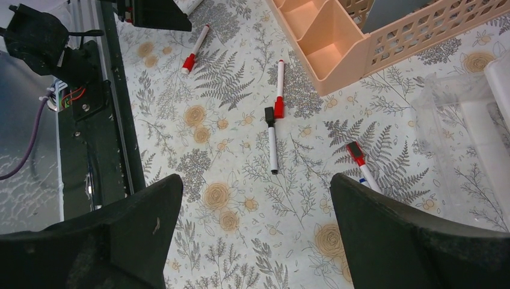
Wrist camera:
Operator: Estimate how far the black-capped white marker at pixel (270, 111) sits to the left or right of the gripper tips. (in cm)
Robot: Around 2.0 cm right.
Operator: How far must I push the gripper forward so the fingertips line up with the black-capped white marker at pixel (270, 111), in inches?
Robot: Something like 8.5 in.
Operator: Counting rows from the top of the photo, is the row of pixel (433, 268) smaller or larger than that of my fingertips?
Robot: The row number is larger for pixel (433, 268).
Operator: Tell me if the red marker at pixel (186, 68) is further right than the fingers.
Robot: No
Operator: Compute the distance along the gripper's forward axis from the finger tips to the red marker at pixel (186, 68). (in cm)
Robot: 33.5 cm in the pointing direction.
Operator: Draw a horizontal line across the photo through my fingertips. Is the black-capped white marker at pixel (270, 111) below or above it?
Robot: The black-capped white marker at pixel (270, 111) appears above the fingertips in the photo.
